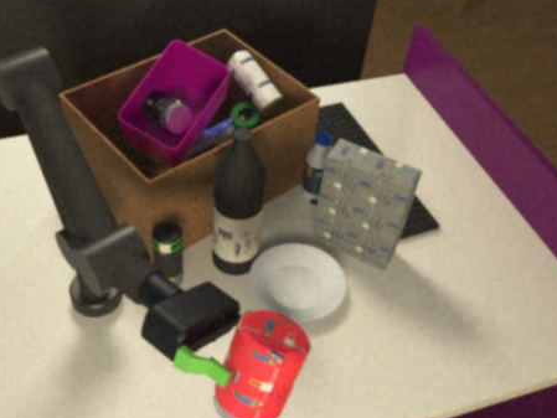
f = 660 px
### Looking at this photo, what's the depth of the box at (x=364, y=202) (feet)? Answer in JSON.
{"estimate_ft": 4.0}

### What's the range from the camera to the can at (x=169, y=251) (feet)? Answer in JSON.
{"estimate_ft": 3.7}

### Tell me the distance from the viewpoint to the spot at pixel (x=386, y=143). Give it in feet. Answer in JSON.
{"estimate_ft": 5.1}

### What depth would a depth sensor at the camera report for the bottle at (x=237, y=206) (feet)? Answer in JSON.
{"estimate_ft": 3.7}

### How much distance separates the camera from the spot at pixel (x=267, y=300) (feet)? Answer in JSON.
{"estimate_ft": 4.0}

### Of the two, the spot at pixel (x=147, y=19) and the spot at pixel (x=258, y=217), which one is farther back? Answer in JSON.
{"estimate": "spot at pixel (x=147, y=19)"}

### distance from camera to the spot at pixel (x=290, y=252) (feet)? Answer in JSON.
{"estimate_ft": 4.2}

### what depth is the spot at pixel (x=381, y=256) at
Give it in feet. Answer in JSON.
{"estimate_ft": 4.2}

